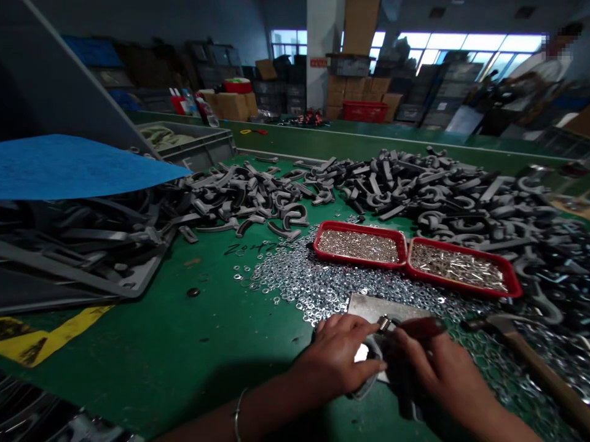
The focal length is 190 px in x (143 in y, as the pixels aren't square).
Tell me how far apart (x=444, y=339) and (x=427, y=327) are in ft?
0.10

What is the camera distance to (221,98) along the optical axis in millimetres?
1436

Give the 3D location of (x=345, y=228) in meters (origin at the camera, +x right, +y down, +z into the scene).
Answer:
(0.126, 0.025, 0.453)

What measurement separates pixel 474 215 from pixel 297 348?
1.833 ft

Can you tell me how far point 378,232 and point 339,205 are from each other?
23.3 centimetres

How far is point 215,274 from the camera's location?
431mm

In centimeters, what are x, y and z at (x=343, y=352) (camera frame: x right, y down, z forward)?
(5.9, 21.6, 21.7)

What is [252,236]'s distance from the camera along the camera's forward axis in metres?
0.52

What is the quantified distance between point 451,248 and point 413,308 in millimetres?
200

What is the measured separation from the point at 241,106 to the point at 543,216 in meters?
1.85

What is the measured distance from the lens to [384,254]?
0.40 metres

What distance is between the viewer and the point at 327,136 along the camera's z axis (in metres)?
1.84

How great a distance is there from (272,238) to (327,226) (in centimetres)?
15.3

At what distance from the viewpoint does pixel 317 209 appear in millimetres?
628

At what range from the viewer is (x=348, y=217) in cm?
57.6

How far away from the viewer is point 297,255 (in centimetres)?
45.6

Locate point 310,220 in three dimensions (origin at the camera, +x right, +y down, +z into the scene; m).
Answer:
(0.050, -0.003, 0.583)

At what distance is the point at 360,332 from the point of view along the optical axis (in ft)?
0.82

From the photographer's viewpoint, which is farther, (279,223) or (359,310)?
(279,223)
